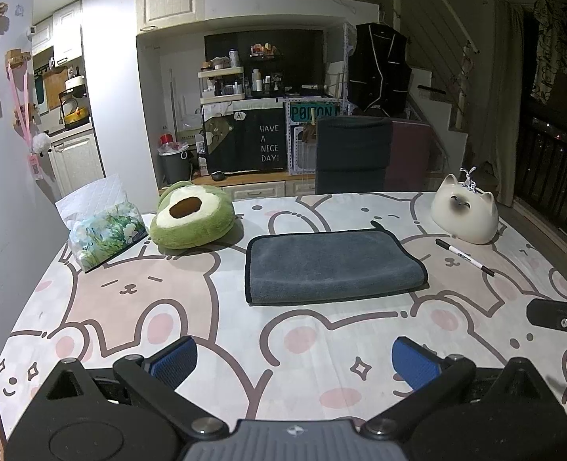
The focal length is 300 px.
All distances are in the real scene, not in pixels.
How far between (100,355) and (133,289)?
5.88 inches

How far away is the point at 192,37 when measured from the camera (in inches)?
78.46

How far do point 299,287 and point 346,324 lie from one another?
0.09 meters

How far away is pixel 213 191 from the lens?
0.60 meters

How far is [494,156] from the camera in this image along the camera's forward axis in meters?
2.55

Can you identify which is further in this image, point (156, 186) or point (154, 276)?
point (156, 186)

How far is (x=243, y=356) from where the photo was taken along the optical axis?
36.3 cm

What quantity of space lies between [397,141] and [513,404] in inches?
84.85

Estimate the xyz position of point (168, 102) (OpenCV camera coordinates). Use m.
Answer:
(-0.982, -1.124, 2.244)

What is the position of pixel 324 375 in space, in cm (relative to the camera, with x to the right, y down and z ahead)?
(5.0, 17.9, 33.4)

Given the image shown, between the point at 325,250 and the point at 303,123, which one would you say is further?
the point at 303,123

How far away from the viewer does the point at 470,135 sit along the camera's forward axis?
2606 mm

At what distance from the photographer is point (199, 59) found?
210.5 cm

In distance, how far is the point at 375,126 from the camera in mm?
1299

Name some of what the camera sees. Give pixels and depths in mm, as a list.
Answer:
- black-capped pen [464,257]: 529 mm
- ceramic cat [466,215]: 563 mm
- grey towel [331,266]: 501 mm
- tissue pack [103,231]: 554 mm
- avocado plush [194,219]: 536 mm
- dark chair [351,155]: 1351 mm

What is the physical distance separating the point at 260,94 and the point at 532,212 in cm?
274.4

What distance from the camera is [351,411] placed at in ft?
0.94

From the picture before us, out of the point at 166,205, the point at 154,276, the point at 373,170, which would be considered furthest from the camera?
the point at 373,170
